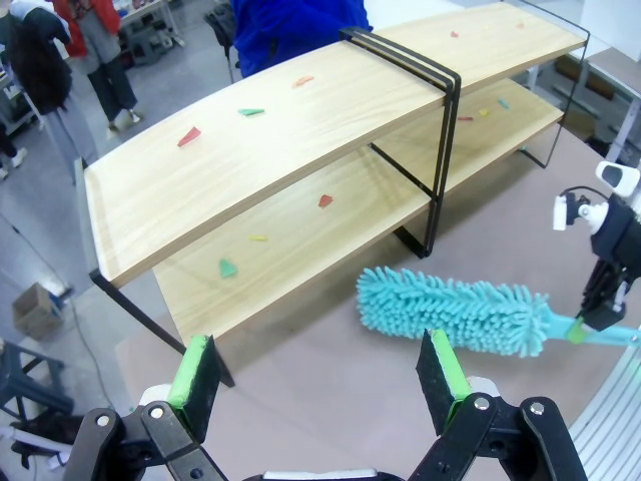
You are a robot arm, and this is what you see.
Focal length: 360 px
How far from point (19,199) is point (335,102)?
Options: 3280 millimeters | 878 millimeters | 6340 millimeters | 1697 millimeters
3280 millimeters
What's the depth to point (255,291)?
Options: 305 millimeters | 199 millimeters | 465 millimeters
465 millimeters
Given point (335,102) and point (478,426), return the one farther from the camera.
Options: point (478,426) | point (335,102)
point (335,102)
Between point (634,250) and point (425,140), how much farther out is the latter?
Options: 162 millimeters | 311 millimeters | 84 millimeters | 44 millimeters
311 millimeters
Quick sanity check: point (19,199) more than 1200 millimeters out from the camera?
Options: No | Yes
Yes
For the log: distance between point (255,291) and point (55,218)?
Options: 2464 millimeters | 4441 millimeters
2464 millimeters
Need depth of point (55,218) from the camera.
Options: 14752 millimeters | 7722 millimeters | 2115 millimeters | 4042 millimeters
2115 millimeters
